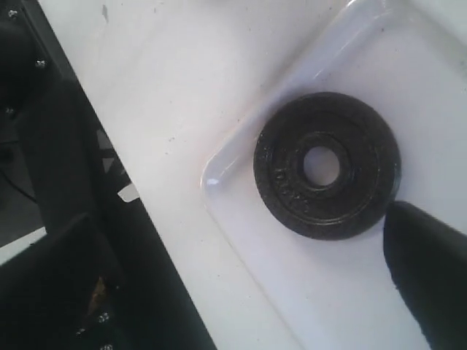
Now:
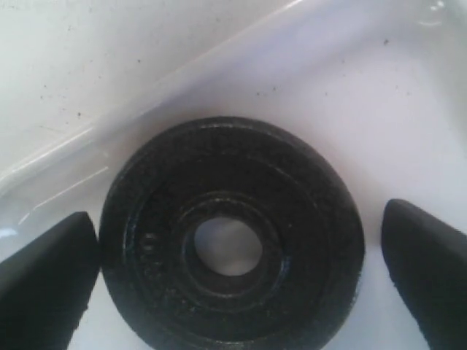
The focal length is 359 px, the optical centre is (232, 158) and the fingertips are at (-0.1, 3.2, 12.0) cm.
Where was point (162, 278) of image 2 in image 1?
[290, 191]
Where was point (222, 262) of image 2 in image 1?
[320, 179]
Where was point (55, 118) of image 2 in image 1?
[228, 125]
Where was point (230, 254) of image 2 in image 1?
[323, 174]
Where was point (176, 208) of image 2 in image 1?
[289, 149]
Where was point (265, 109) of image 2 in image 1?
[328, 85]
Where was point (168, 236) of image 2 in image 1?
[287, 165]
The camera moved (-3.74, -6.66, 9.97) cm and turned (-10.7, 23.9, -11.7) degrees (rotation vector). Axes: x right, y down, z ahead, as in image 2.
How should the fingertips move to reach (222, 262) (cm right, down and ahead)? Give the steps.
In image 1: (320, 179)
Lens distortion: small
With the camera's turn undone = (320, 179) rotated by (10.7, -23.9, 11.7) degrees = (169, 113)
Parallax in y = 113 - 262 = -149 px
Pixels from centre = 113 - 158 = -45 px
Depth = (focal length * move down - pixels from centre * move ahead) / parallax = (359 * (-6.66) - (-45) * 9.97) / (-149) = (-2390.94 - (-448.65)) / (-149) = -1942.29 / (-149) = 13.0 cm
Right of the camera = (x - centre x) * depth / focal length = (222 - 232) * 13.0 / 359 = -0.4 cm
Down from the camera = (y - centre y) * depth / focal length = (262 - 158) * 13.0 / 359 = 3.8 cm
From the fingertips = (right, down, depth) - fingertips = (-0.4, 3.8, 13.0) - (-0.1, 3.2, 12.0) = (-0.3, 0.6, 1.0) cm
Between the fingers? maybe
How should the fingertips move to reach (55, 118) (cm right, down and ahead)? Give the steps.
In image 1: (228, 125)
Lens distortion: small
With the camera's turn undone = (228, 125) rotated by (10.7, -23.9, 11.7) degrees = (81, 31)
Parallax in y = 31 - 118 = -87 px
Pixels from centre = 31 - 158 = -127 px
Depth = (focal length * move down - pixels from centre * move ahead) / parallax = (359 * (-6.66) - (-127) * 9.97) / (-87) = (-2390.94 - (-1266.19)) / (-87) = -1124.75 / (-87) = 12.9 cm
Right of the camera = (x - centre x) * depth / focal length = (55 - 232) * 12.9 / 359 = -6.4 cm
Down from the camera = (y - centre y) * depth / focal length = (118 - 158) * 12.9 / 359 = -1.4 cm
From the fingertips = (right, down, depth) - fingertips = (-6.4, -1.4, 12.9) - (-0.1, 3.2, 12.0) = (-6.3, -4.6, 0.9) cm
Between the fingers? no
